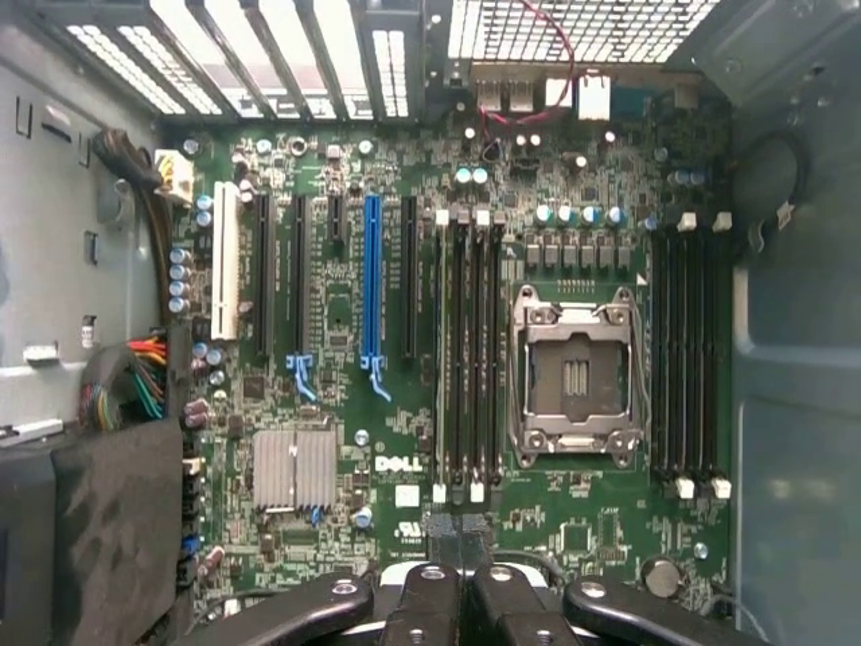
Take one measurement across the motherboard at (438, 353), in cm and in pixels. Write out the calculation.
Actual size ≈ 30.7 cm
Edges: (193, 353), (728, 353)
Size in pixels = 728 − 193 = 535 px
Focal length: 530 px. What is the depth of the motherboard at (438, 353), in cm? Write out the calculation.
Depth = focal length × actual size / size in pixels = 530 × 30.7 / 535 = 30.4 cm
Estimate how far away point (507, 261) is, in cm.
30.6
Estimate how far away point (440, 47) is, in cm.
25.9
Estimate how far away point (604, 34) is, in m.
0.246
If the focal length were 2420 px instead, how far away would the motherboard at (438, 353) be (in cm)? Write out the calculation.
Depth = focal length × actual size / size in pixels = 2420 × 30.7 / 535 = 138.9 cm
